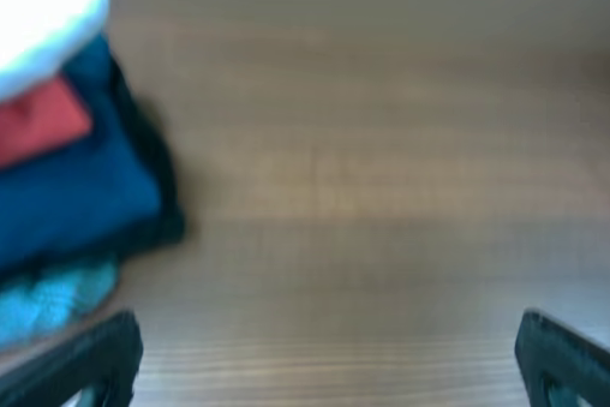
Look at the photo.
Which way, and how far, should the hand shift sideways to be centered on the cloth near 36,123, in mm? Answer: left by 181mm
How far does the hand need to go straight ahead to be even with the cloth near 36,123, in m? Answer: 0.160m
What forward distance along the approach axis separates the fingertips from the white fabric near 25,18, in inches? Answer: 7.4in
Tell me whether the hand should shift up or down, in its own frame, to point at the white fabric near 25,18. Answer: up
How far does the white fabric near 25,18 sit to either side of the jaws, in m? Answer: left by 0.188m
